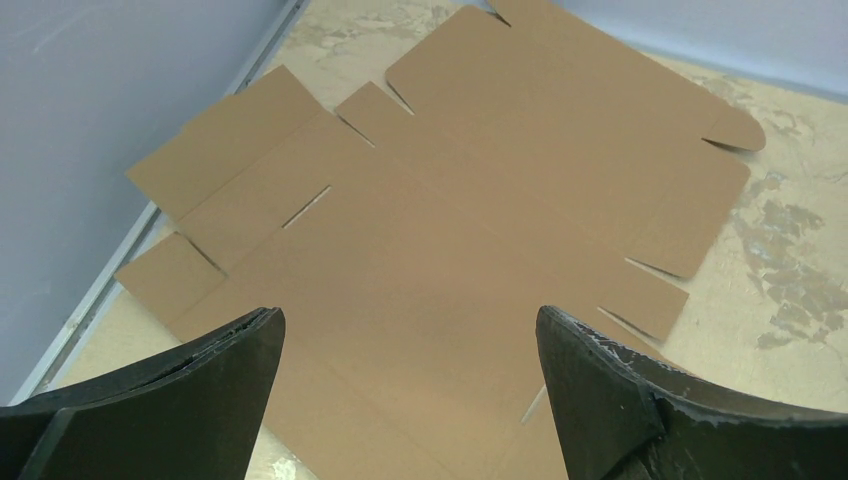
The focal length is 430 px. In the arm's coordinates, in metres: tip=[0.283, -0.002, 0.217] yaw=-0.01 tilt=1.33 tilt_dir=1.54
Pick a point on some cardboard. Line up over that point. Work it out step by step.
Cardboard: pixel (390, 220)
Spot straight below the gripper: (400, 403)
Offset right in the picture ≈ -0.014 m
Offset up in the picture ≈ 0.158 m
Picture right, in the arm's axes = (cos(yaw), sin(yaw)) = (cos(-0.01), sin(-0.01)) = (1.000, -0.010)
Picture up, in the arm's axes = (-sin(yaw), cos(yaw)) = (0.010, 1.000)
Move = offset right × picture right + offset up × picture up = -0.014 × (1.000, -0.010) + 0.158 × (0.010, 1.000) = (-0.012, 0.158) m
Goal = tip + move = (0.283, -0.002) + (-0.012, 0.158) = (0.271, 0.156) m
Distance to move = √((-0.012)² + 0.158²) = 0.158 m
Already lined up (within 0.02 m)? 0.158 ≥ 0.02, so no
